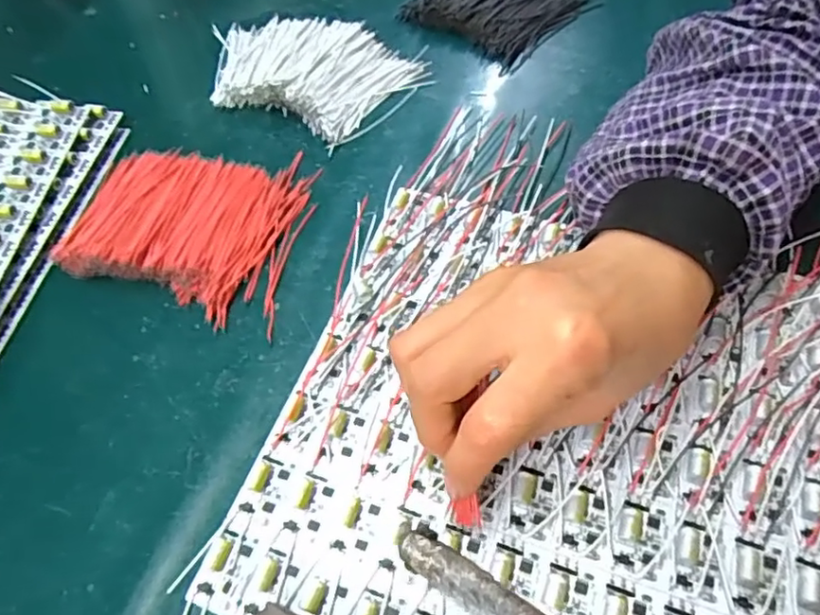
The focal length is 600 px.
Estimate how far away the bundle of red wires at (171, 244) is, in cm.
35.5
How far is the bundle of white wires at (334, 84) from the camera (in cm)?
42.6
